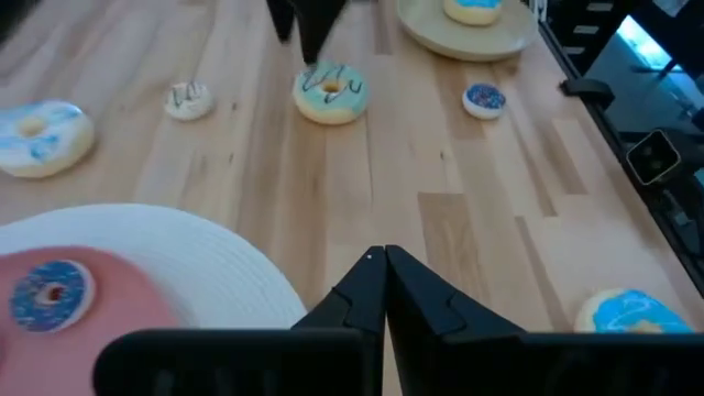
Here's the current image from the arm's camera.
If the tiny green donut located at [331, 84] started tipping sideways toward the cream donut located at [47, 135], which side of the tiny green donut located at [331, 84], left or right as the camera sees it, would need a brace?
left
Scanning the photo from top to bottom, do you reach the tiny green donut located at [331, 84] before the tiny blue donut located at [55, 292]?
yes
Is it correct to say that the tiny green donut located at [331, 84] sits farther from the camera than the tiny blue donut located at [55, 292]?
yes
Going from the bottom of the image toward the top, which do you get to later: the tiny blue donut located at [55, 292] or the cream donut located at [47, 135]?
the cream donut
